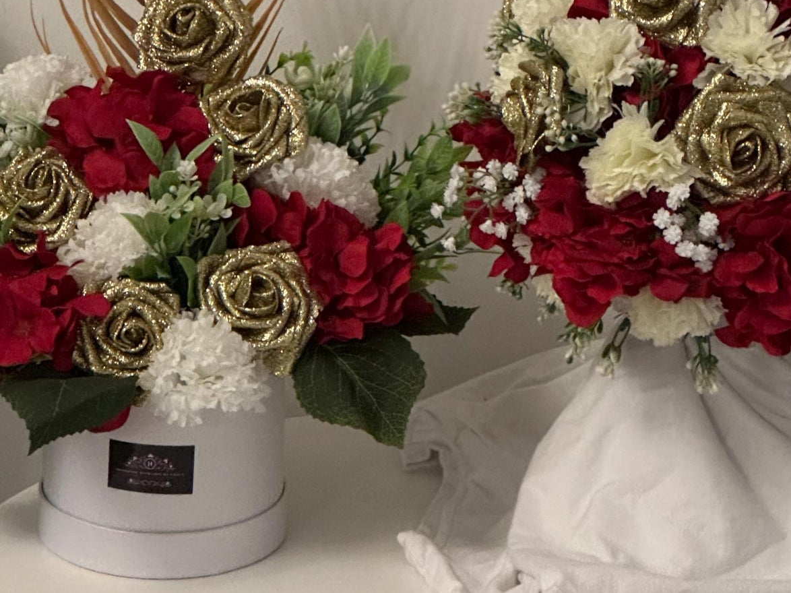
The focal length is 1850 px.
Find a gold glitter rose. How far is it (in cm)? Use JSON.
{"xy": [262, 300], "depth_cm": 113.7}
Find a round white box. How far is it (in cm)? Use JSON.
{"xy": [152, 502], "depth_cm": 116.7}
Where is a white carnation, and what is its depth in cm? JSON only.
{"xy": [203, 371], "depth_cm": 111.3}
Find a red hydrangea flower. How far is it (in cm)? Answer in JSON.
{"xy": [337, 261], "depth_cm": 116.4}
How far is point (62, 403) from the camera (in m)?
1.09
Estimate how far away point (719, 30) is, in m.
1.13
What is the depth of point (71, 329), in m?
1.13
